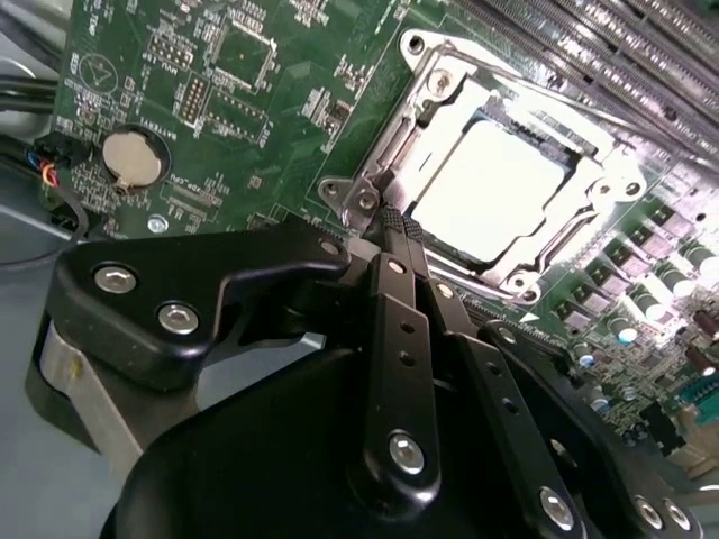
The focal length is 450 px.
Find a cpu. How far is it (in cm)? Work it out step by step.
Pixel: (494, 185)
Edge pixels: (455, 247), (526, 142)
Span in the image = √((526 − 455)² + (247 − 142)²) = 127 px
True span ≈ 4.4 cm
Depth = focal length × true span ÷ span in the image = 450 × 4.4 ÷ 127 = 15.6 cm
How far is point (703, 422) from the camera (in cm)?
21.0
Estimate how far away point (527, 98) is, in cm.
14.2
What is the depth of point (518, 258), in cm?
17.0
